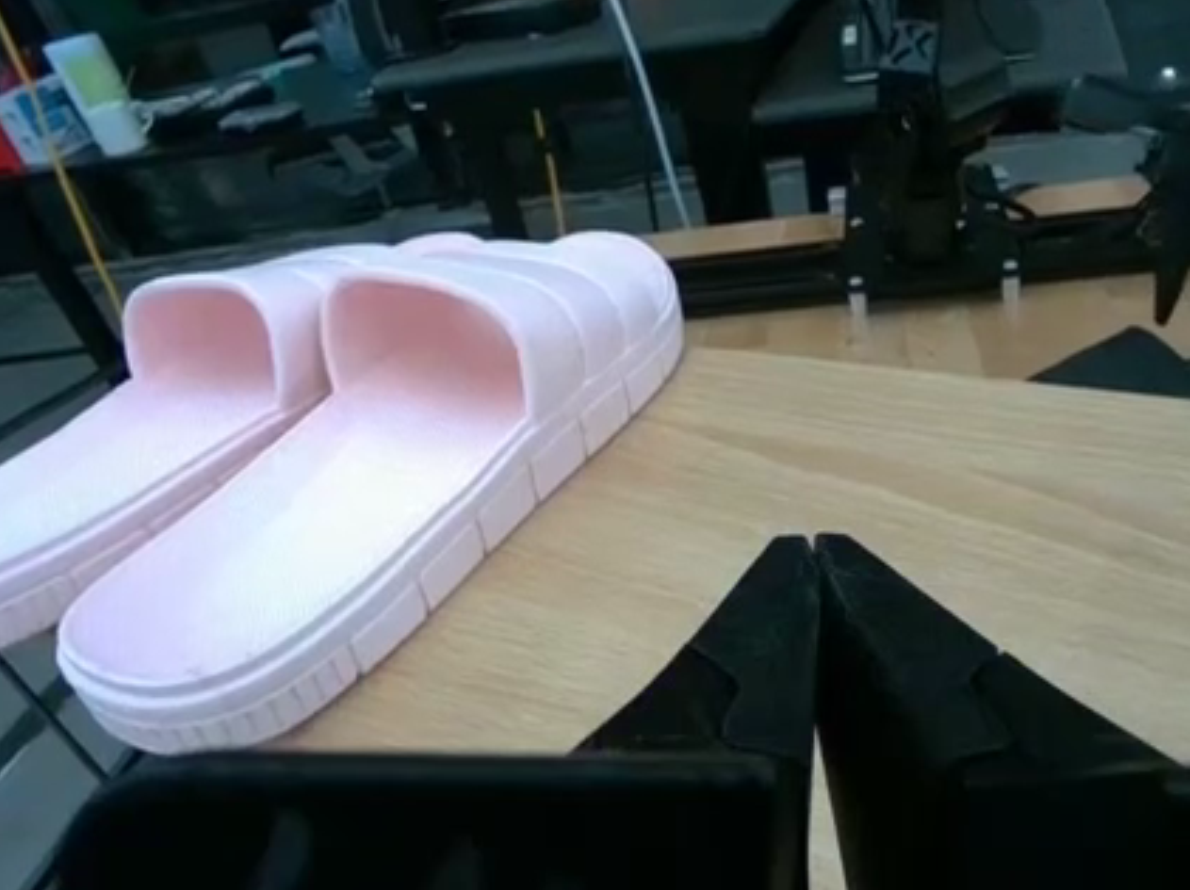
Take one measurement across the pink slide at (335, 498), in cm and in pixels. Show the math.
Real size ≈ 21.6 cm
Edges: (104, 725), (604, 234)
Size in the image = sqrt((604 - 104)^2 + (725 - 234)^2) = 701 px
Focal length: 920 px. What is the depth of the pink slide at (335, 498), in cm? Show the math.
Depth = focal length * real size / size in the image = 920 * 21.6 / 701 = 28.3 cm
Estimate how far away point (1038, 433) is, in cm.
28.5
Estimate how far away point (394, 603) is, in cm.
24.2
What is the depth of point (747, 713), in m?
0.063
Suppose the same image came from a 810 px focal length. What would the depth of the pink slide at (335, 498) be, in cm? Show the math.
Depth = focal length * real size / size in the image = 810 * 21.6 / 701 = 25.0 cm
